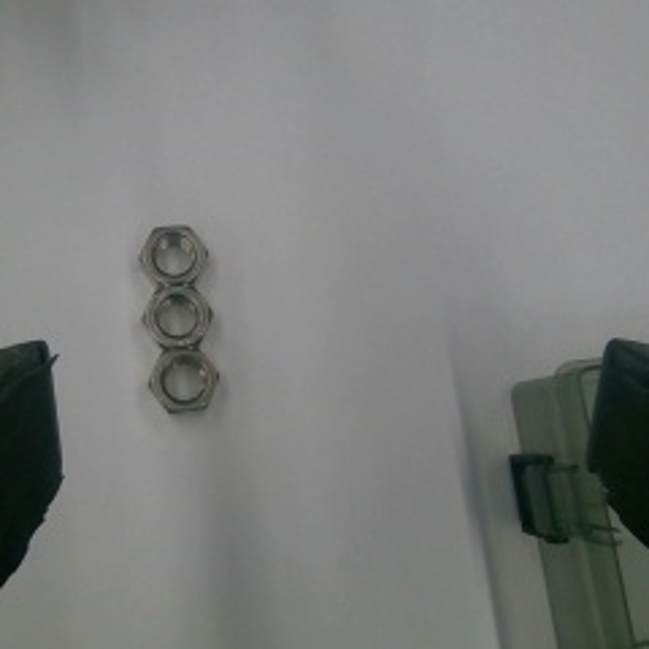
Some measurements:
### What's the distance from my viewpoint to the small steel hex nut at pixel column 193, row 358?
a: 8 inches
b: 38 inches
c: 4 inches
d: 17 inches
a

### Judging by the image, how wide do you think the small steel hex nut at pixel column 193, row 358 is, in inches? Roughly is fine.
1 inch

